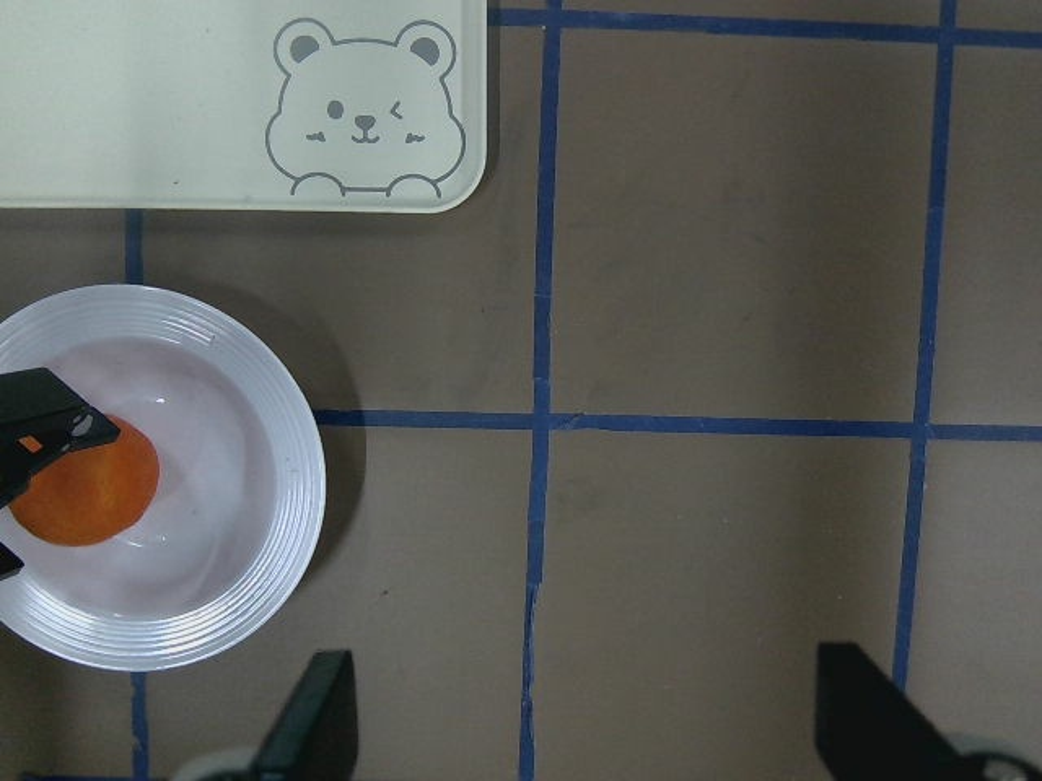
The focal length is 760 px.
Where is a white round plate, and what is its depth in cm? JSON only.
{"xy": [165, 594], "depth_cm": 45.6}
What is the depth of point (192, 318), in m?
0.42
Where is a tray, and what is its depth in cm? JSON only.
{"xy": [142, 104], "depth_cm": 43.8}
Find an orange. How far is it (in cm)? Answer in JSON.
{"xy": [91, 495], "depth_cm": 39.7}
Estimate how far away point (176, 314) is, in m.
0.42
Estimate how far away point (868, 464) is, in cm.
47.6
